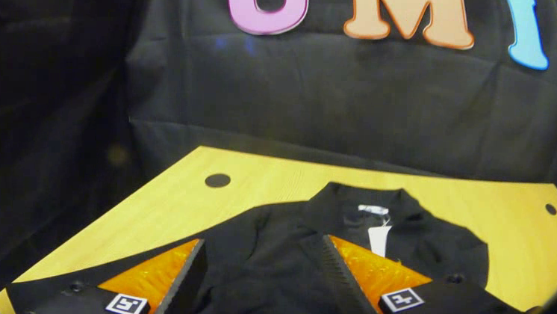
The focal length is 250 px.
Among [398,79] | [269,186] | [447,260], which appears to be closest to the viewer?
[447,260]

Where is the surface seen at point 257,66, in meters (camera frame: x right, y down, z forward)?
(-0.058, -0.302, 0.685)

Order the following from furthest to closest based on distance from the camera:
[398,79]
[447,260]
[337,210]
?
1. [398,79]
2. [337,210]
3. [447,260]

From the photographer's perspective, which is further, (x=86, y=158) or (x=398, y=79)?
(x=86, y=158)

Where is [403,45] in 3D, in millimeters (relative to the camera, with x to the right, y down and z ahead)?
(324, -316, 512)

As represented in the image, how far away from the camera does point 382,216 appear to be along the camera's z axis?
37.7 centimetres

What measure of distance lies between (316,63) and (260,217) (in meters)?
0.484

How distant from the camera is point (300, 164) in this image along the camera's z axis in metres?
0.564

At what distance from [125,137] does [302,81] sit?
29.42 inches

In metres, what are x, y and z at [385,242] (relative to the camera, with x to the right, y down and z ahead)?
(0.163, 0.143, 0.325)

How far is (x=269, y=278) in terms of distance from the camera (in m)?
0.256

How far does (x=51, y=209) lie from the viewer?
1.745 feet

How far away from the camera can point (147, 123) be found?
3.097ft

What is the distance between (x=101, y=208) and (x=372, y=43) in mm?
1117

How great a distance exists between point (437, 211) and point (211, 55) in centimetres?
78.3

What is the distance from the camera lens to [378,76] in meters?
0.575

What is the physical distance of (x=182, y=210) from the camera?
37.5 centimetres

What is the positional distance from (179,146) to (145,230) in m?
0.670

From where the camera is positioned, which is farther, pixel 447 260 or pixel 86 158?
pixel 86 158

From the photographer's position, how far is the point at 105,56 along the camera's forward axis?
644 mm

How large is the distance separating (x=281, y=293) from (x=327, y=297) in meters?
0.053

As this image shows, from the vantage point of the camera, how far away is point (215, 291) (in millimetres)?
222

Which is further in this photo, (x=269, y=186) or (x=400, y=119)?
(x=400, y=119)
